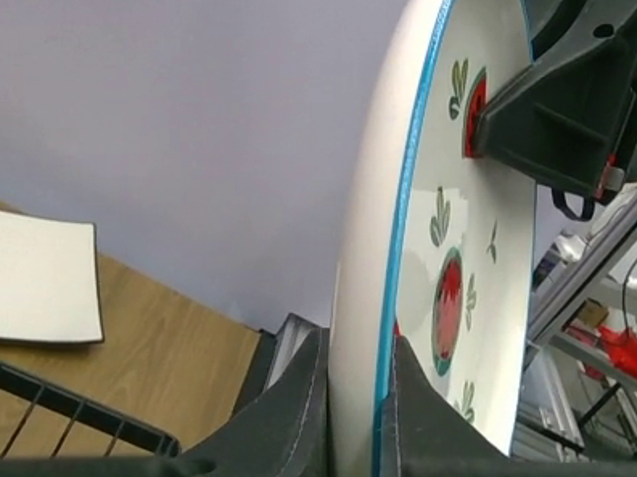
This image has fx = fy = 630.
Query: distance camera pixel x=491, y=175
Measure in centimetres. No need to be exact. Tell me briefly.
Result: Measured from the camera, pixel x=491, y=175 is 24 centimeters away.
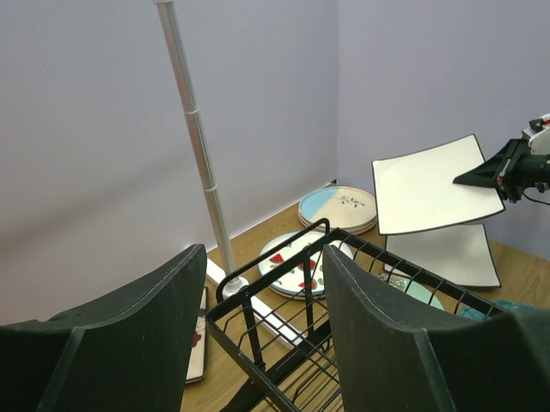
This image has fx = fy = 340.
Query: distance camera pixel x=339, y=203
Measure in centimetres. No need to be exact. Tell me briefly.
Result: Measured from the camera, pixel x=339, y=203 is 91 centimeters away.
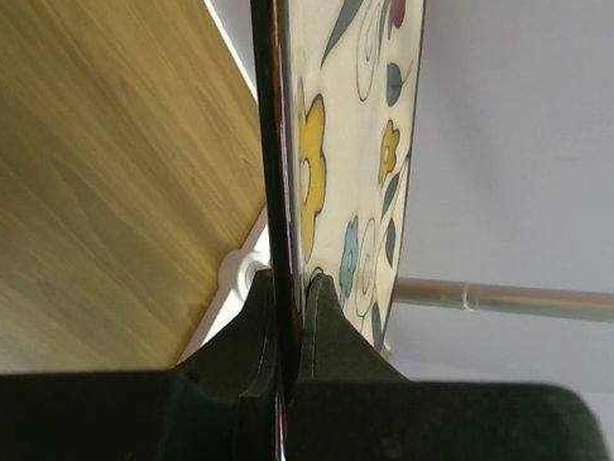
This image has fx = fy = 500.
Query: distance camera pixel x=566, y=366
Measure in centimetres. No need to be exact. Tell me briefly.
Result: Measured from the camera, pixel x=566, y=366 is 82 centimeters away.
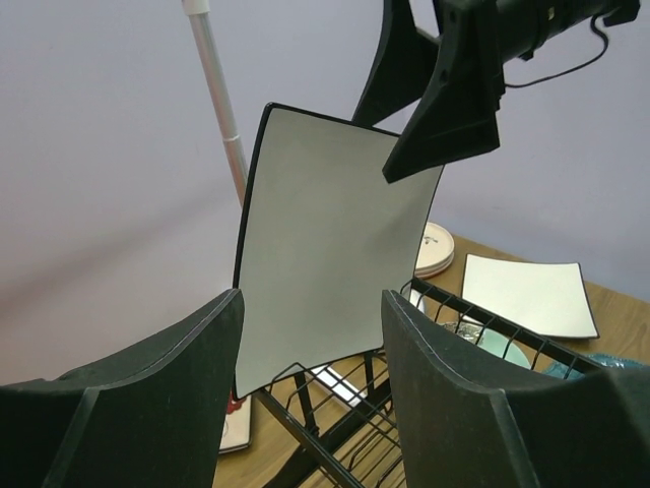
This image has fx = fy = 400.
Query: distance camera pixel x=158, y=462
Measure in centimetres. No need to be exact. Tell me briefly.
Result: Measured from the camera, pixel x=158, y=462 is 8 centimeters away.
